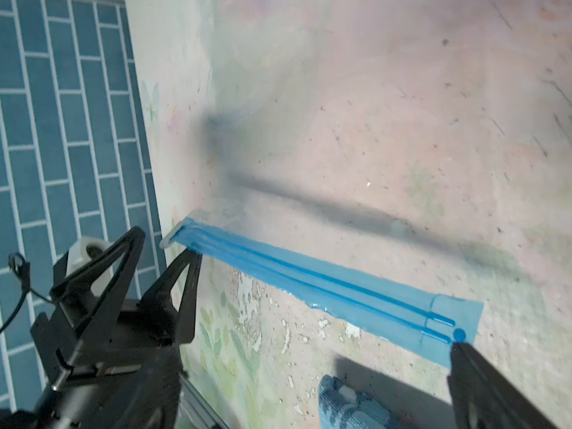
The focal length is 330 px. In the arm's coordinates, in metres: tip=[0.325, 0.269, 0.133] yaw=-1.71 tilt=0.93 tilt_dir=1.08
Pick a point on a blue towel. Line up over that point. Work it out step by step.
Blue towel: at (362, 428)
Going straight down, the gripper lands at: (495, 249)
Error right in the picture ≈ -0.056 m
Error up in the picture ≈ -0.127 m
Picture right, in the arm's axes = (cos(yaw), sin(yaw)) = (cos(-1.71), sin(-1.71)) = (-0.139, -0.990)
Picture up, in the arm's axes = (-sin(yaw), cos(yaw)) = (0.990, -0.139)
Move = error right · picture right + error up · picture up = -0.056 · (-0.139, -0.990) + (-0.127) · (0.990, -0.139) = (-0.118, 0.073) m
Goal = tip + move = (0.325, 0.269) + (-0.118, 0.073) = (0.207, 0.342) m
Length of the move = √((-0.118)² + 0.073²) = 0.139 m
Lined up before moving (within 0.02 m)? 0.139 ≥ 0.02, so no
